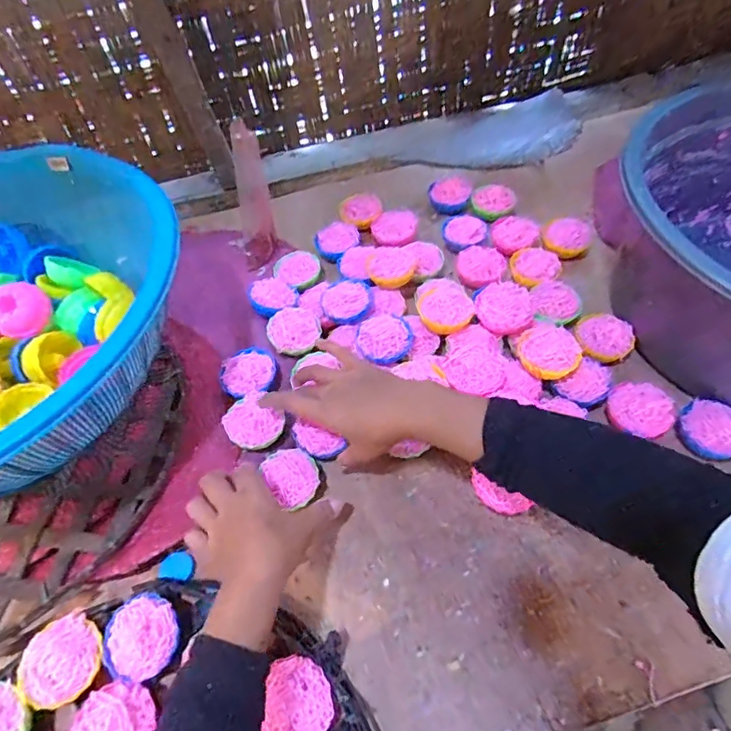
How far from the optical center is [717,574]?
263 mm

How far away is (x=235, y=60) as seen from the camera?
0.756 m

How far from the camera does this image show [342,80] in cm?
81.2

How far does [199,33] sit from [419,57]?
13.73 inches

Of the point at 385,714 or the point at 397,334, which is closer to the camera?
the point at 385,714

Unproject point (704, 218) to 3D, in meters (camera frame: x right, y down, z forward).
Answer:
(0.462, -0.200, 0.661)

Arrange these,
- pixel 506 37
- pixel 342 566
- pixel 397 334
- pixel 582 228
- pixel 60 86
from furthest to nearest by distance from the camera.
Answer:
pixel 506 37 > pixel 60 86 > pixel 582 228 > pixel 397 334 > pixel 342 566

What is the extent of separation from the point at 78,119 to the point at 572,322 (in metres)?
0.776

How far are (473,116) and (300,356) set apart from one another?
0.626 m

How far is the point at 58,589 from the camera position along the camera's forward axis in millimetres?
412

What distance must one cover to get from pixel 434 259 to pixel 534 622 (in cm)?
40.8

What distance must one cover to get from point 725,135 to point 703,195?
79 mm

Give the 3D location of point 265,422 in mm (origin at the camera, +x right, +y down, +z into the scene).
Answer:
(-101, 58, 491)

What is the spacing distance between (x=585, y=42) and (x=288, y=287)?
686 mm

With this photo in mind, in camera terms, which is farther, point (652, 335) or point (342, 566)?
point (652, 335)

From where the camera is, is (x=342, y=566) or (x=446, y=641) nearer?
(x=446, y=641)

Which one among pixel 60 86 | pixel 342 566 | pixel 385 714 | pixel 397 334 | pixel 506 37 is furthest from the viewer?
pixel 506 37

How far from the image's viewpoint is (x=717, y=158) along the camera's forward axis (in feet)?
1.922

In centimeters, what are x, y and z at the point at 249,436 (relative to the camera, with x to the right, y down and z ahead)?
(-11.6, 7.1, 48.6)

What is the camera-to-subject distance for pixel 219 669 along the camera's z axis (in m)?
0.310

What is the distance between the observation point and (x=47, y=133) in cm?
74.0

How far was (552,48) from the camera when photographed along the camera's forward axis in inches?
32.43

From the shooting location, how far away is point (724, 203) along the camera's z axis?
25.42 inches
